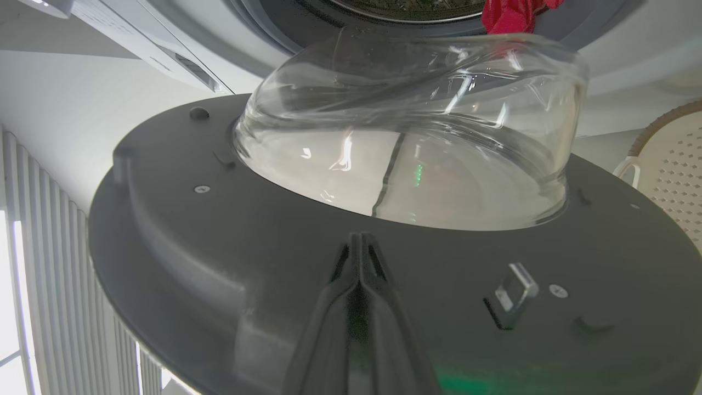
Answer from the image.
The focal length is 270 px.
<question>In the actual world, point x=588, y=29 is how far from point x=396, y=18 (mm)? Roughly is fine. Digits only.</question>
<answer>202</answer>
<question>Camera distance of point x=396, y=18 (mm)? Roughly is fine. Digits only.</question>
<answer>328</answer>
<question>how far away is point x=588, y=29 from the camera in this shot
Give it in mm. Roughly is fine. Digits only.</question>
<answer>230</answer>
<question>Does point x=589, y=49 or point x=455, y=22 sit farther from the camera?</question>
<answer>point x=455, y=22</answer>
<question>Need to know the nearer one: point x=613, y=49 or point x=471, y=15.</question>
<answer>point x=613, y=49</answer>
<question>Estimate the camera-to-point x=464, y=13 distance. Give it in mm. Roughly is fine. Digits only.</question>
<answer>325</answer>
